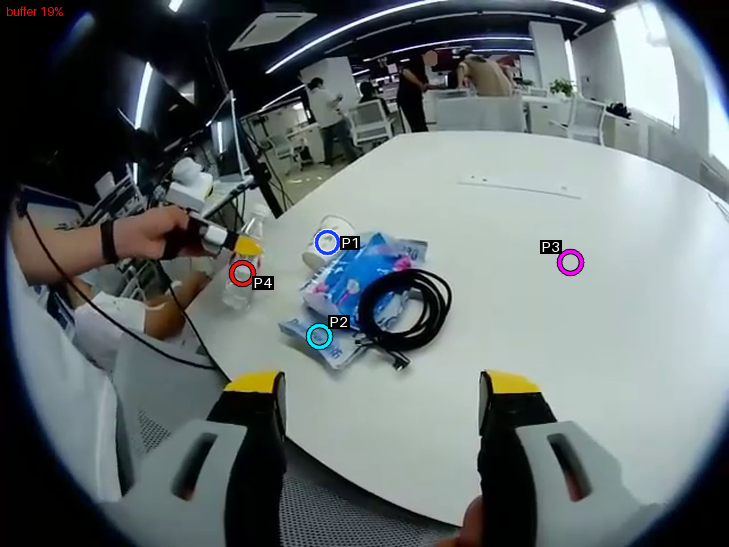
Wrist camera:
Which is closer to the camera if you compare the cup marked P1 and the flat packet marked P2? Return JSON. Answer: {"estimate": "flat packet"}
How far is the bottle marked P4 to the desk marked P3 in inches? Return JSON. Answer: {"estimate_in": 19.8}
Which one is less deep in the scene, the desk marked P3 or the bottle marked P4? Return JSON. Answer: {"estimate": "desk"}
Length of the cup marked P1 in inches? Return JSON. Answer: {"estimate_in": 3.7}
